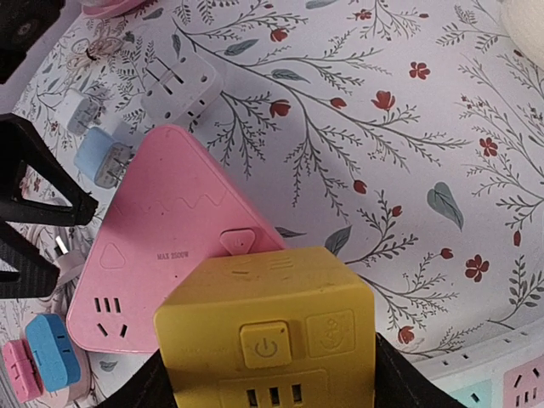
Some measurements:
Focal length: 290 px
Report the depth value at the spot at pixel (x=400, y=67). (in cm) -> 18.3
Report the depth value at the spot at pixel (x=141, y=73). (in cm) -> 25.1
Report the depth value at the spot at pixel (x=81, y=218). (in cm) -> 14.7
Report the depth value at the spot at pixel (x=418, y=265). (in cm) -> 15.7
Report the depth value at the spot at pixel (x=435, y=50). (in cm) -> 17.8
Report the depth value at the spot at pixel (x=223, y=179). (in cm) -> 13.0
